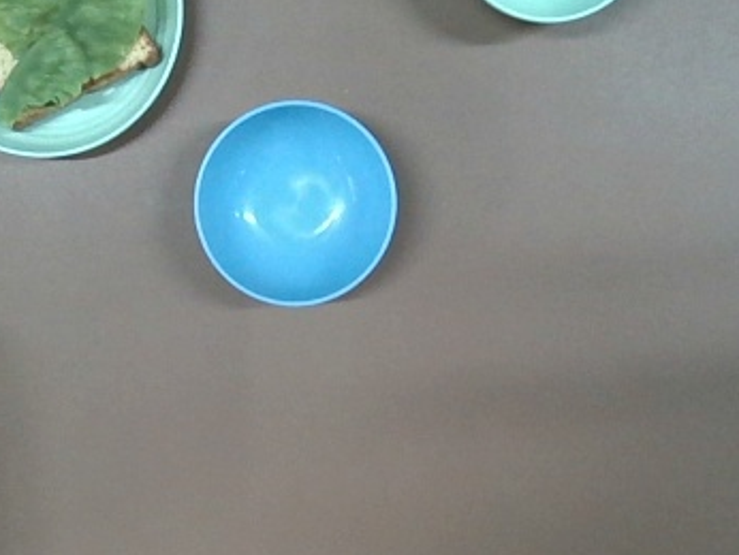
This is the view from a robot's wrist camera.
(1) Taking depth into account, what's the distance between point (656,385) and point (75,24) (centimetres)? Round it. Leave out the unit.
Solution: 49
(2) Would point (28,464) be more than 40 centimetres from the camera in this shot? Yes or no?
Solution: Yes.
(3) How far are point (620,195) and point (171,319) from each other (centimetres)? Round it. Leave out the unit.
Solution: 34
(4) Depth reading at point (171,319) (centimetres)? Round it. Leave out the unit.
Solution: 62
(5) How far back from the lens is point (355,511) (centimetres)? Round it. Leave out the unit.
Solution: 64
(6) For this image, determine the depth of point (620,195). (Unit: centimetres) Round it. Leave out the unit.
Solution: 63
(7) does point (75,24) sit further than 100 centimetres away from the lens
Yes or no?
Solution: No.
